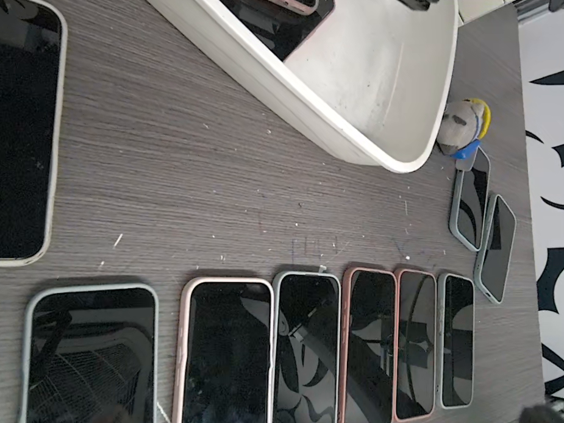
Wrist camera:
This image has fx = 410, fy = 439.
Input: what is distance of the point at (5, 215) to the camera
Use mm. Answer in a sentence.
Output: The camera is 249 mm from the point at (5, 215).
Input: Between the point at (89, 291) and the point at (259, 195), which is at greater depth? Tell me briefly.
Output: Probably the point at (259, 195).
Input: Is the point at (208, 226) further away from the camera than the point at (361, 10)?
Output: No.
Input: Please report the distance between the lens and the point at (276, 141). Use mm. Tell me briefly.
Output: Maybe 373 mm.
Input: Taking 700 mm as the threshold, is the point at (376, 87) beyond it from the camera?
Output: No.
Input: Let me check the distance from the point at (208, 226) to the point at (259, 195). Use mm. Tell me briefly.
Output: Straight line: 54 mm.
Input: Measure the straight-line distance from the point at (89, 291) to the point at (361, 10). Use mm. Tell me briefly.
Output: ~390 mm
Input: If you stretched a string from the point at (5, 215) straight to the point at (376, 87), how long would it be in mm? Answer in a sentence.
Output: I get 370 mm.
